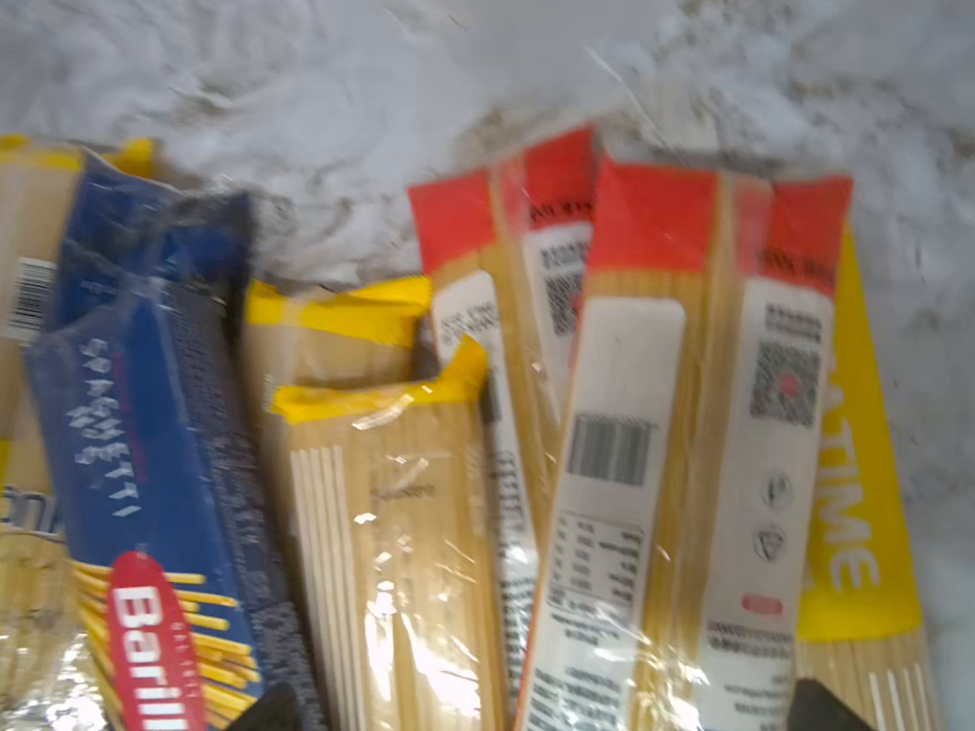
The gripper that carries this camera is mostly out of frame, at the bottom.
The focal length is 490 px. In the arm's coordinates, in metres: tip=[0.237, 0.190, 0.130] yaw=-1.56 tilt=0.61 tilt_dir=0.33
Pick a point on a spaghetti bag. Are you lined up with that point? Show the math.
Spaghetti bag: at (656, 679)
Where the gripper would land, going straight down: (583, 618)
Offset right in the picture ≈ 0.023 m
Offset up in the picture ≈ -0.015 m
Picture right, in the arm's axes = (cos(yaw), sin(yaw)) = (cos(-1.56), sin(-1.56)) = (0.011, -1.000)
Picture up, in the arm's axes = (-sin(yaw), cos(yaw)) = (1.000, 0.011)
Move = offset right × picture right + offset up × picture up = 0.023 × (0.011, -1.000) + (-0.015) × (1.000, 0.011) = (-0.015, -0.023) m
Target = tip + move = (0.237, 0.190) + (-0.015, -0.023) = (0.222, 0.167) m
Length of the move = √((-0.015)² + (-0.023)²) = 0.027 m
Lined up (within 0.02 m)? 0.027 ≥ 0.02, so no
